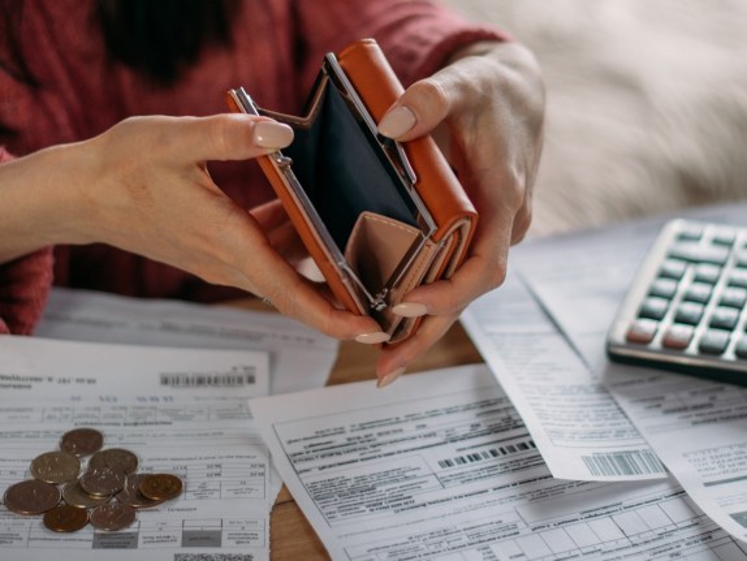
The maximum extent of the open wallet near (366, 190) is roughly 5 inches.
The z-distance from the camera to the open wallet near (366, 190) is 28 inches.
